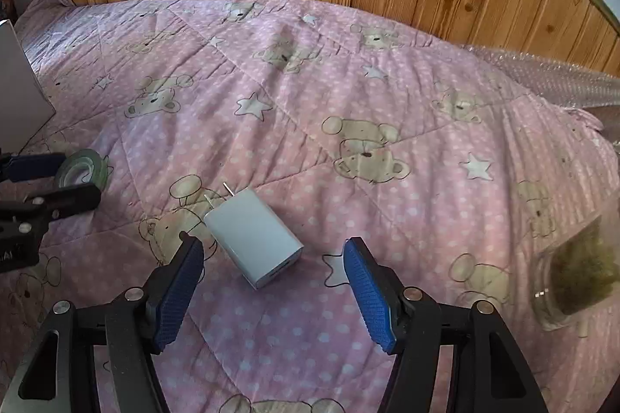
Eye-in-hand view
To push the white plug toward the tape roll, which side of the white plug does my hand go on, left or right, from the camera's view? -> right
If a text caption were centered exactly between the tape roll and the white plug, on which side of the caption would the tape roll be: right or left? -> left
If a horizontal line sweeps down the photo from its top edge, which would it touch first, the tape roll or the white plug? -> the tape roll
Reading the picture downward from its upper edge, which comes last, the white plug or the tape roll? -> the white plug
